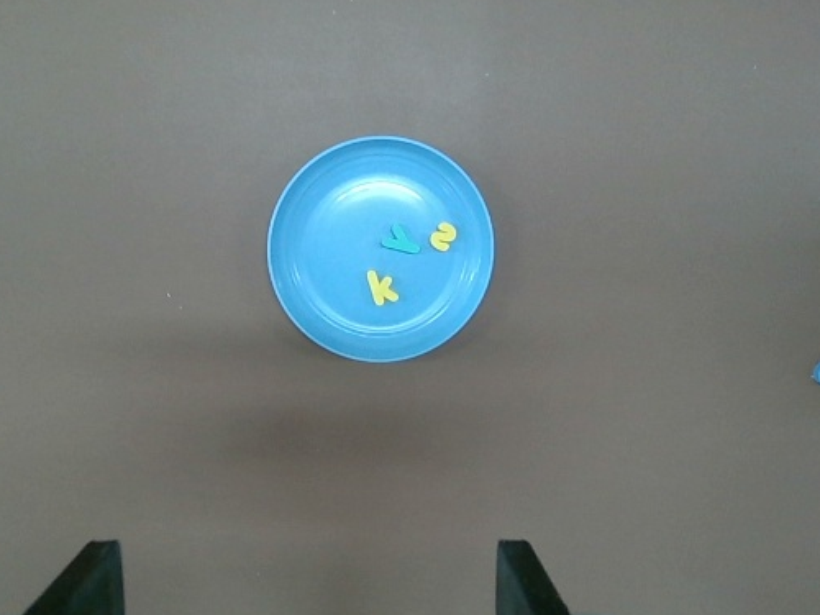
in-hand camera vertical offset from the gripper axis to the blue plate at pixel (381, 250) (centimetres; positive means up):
+8.3
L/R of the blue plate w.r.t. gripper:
right
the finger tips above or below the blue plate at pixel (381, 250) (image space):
below
